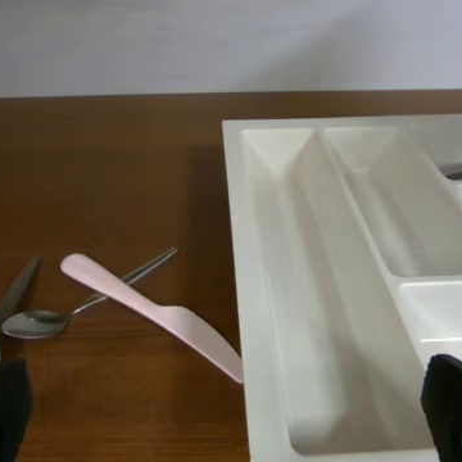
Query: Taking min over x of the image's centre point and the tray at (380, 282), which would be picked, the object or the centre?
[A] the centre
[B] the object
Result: [A] the centre
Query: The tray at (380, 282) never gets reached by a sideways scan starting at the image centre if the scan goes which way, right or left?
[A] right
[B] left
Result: [B] left
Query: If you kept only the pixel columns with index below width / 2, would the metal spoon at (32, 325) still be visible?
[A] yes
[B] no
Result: [A] yes
